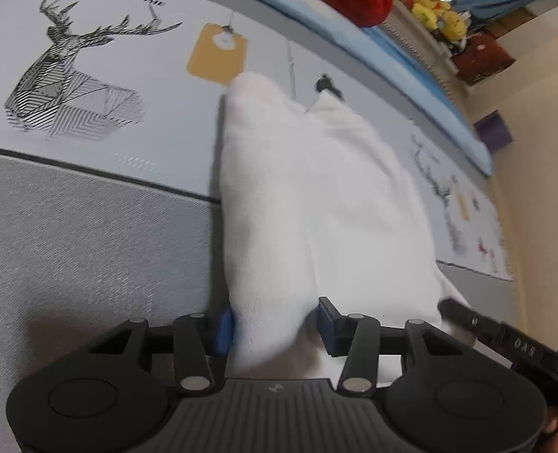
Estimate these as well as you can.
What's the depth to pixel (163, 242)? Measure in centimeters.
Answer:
16.3
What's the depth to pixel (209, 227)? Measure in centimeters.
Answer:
18.5
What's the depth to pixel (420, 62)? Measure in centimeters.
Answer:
99.0
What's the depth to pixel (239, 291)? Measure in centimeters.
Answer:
14.1
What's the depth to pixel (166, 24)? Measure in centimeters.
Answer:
22.6
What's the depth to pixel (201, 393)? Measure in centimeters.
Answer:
5.6
